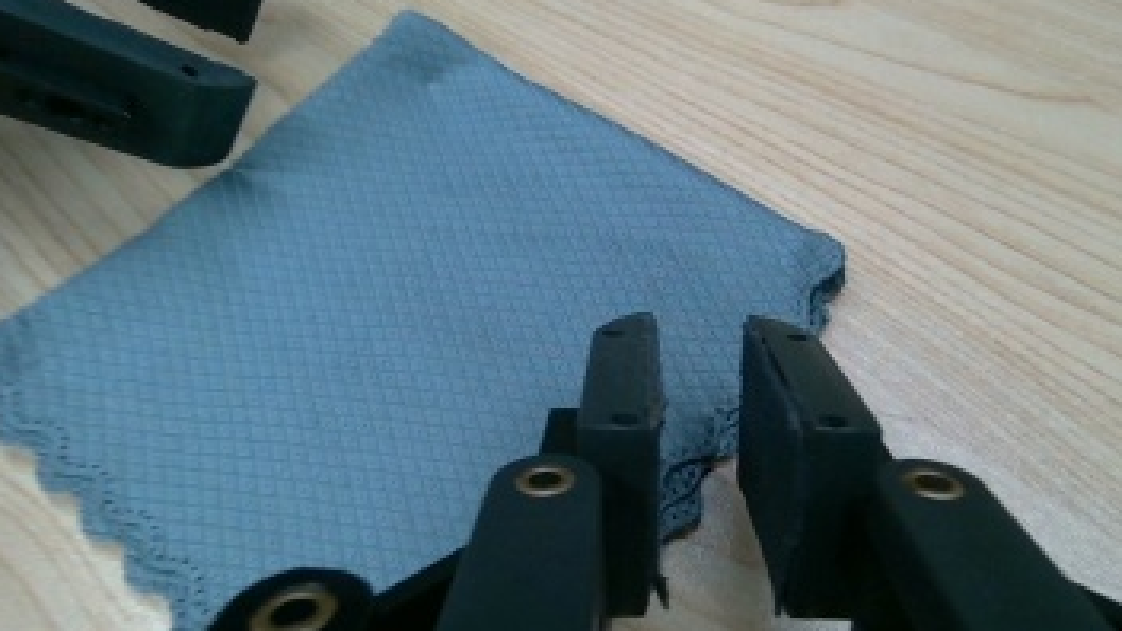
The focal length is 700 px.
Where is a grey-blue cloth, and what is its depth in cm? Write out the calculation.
Pixel: (275, 387)
Edges: (131, 579), (682, 167)
Size in pixels = √((682 - 131)² + (579 - 167)²) = 688 px
Real size ≈ 12.5 cm
Distance from the camera = focal length · real size / size in pixels = 700 · 12.5 / 688 = 12.7 cm
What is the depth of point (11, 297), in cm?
14.5
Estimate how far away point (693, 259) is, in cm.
13.9
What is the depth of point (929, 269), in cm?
13.7
